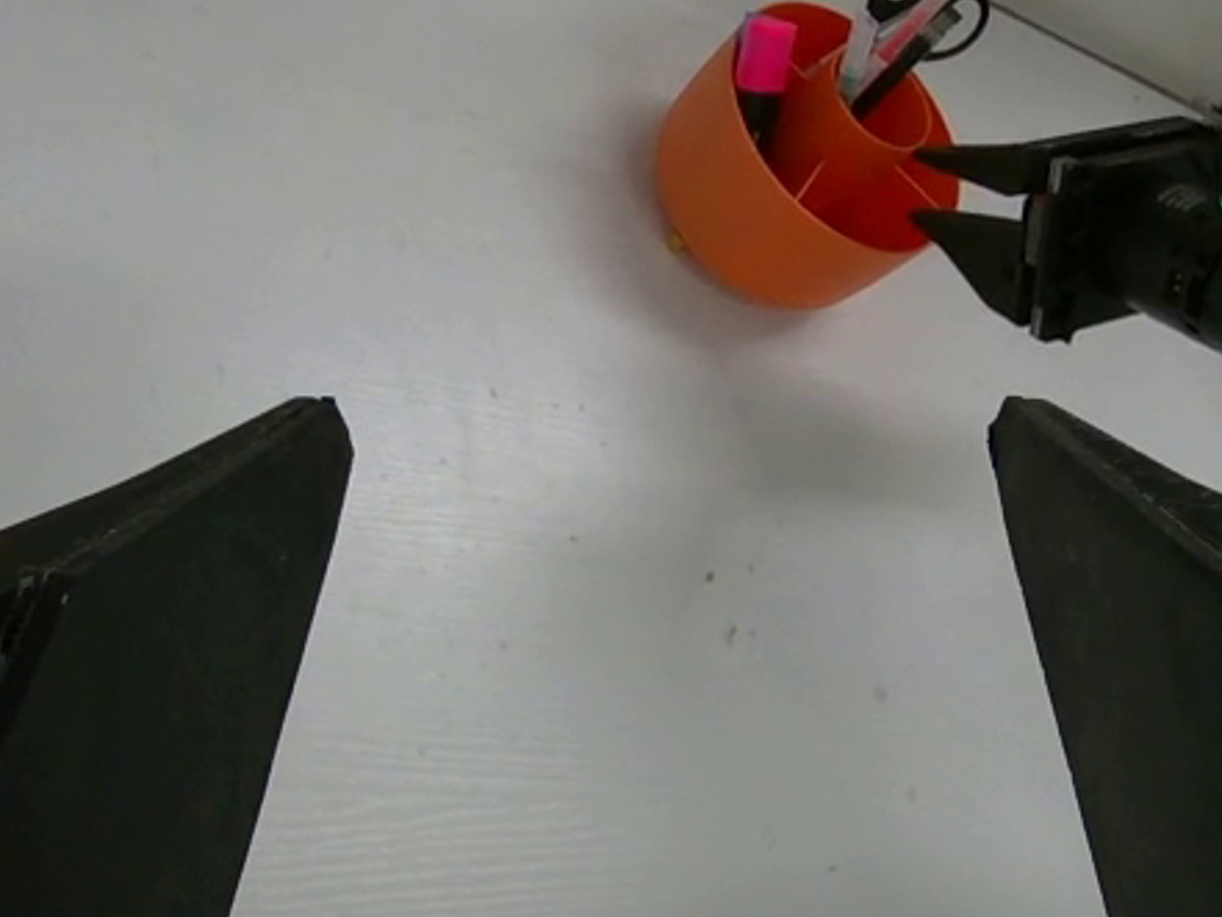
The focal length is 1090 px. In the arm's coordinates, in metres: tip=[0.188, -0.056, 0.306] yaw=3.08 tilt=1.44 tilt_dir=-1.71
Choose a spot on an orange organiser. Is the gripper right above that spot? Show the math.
Orange organiser: pixel (810, 228)
Spot straight below the gripper: (241, 728)
Gap right in the picture ≈ 0.192 m
Gap up in the picture ≈ 0.223 m
Picture right, in the arm's axes = (cos(yaw), sin(yaw)) = (cos(3.08), sin(3.08)) = (-0.998, 0.062)
Picture up, in the arm's axes = (-sin(yaw), cos(yaw)) = (-0.062, -0.998)
Move = gap right · picture right + gap up · picture up = 0.192 · (-0.998, 0.062) + 0.223 · (-0.062, -0.998) = (-0.205, -0.211) m
Goal = tip + move = (0.188, -0.056) + (-0.205, -0.211) = (-0.017, -0.267) m
Distance to move = √((-0.205)² + (-0.211)²) = 0.294 m
Lined up (within 0.02 m)? 0.294 ≥ 0.02, so no
